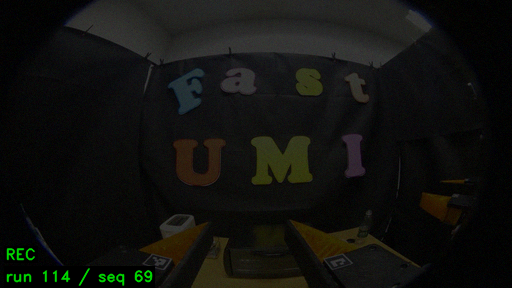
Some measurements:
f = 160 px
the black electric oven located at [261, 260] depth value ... 0.342 m
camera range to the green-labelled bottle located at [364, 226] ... 0.471 m
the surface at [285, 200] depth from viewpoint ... 0.759 m
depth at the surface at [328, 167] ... 0.787 m
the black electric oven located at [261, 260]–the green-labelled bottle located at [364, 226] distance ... 0.458 m
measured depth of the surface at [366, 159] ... 0.781 m
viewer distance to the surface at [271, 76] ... 0.904 m
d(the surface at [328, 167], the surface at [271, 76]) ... 0.683 m
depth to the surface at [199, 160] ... 0.820 m
